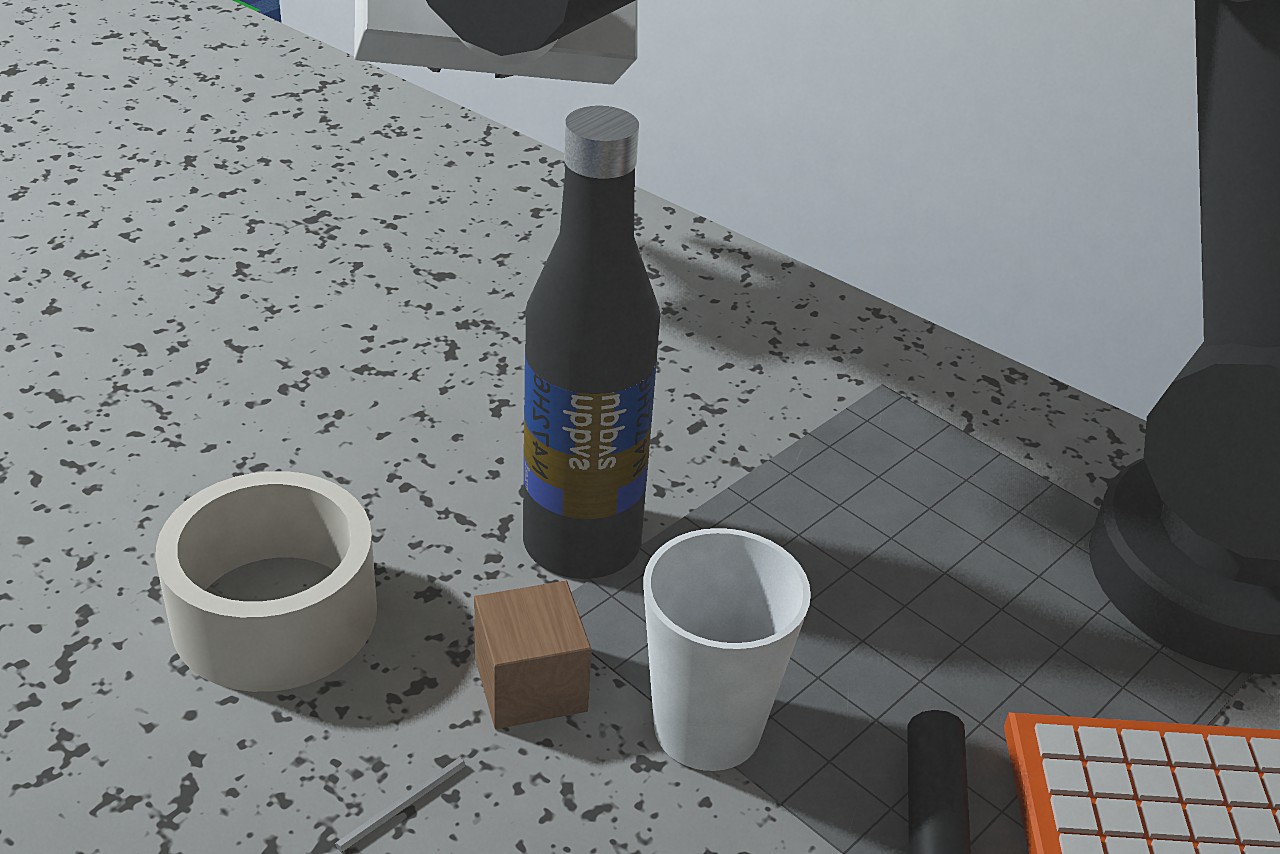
**What's the spatial distance between the bottle at <590, 363> and the cube at <532, 654> in mm?**
127 mm.

**distance camera the spot at <154, 521>
Answer in mm.**
738 mm.

**What depth does the camera see the bottle at <590, 363> at in mm?**
639 mm.

**please estimate depth for the spot at <376, 532>
Answer in mm.**
741 mm.

**For this image, determine the depth of the cube at <532, 654>. Answer in mm.**
628 mm.

